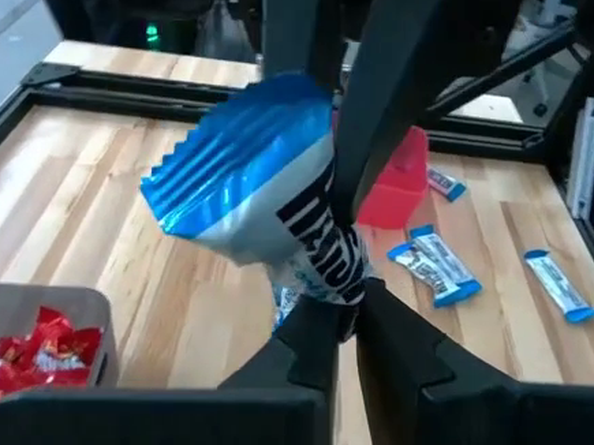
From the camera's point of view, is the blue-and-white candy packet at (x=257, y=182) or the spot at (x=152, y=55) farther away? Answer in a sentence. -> The spot at (x=152, y=55) is the more distant one.
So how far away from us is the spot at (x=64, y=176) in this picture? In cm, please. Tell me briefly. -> About 52.2 centimetres.
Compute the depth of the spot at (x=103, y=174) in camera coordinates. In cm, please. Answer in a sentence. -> The camera is 53.0 centimetres from the spot at (x=103, y=174).
